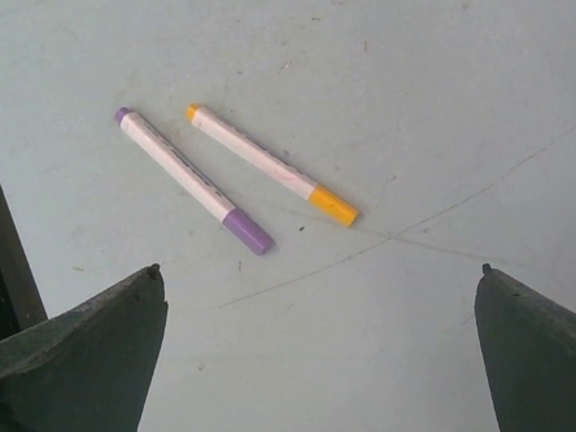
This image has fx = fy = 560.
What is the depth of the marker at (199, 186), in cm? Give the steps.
Physical size ≈ 12.3 cm
Edge pixels: (117, 110), (266, 249)
Apparent size = √((266 - 117)² + (249 - 110)²) = 204 px
Distance = focal length × physical size / apparent size = 560 × 12.3 / 204 = 33.8 cm
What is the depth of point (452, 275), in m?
0.35
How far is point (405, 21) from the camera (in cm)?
37.5
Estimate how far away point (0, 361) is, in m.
0.09
